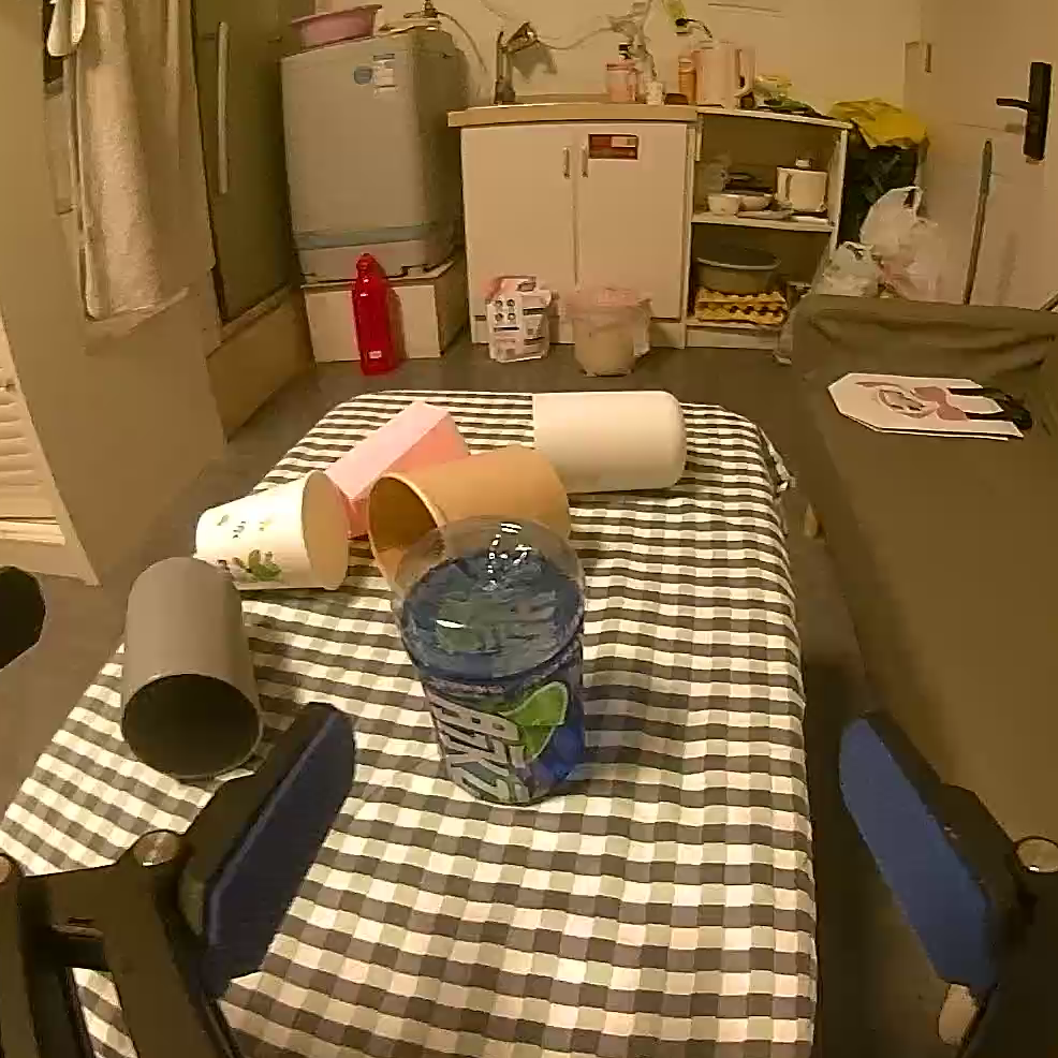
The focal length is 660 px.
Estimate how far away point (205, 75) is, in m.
1.210
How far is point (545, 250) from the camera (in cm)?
196.6
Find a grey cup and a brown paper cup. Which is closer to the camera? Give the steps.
Grey cup: pixel (192, 707), depth ≈ 29.1 cm
Brown paper cup: pixel (514, 484), depth ≈ 35.4 cm
Depths: 29.1 < 35.4
Closer: grey cup
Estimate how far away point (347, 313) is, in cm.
199.0
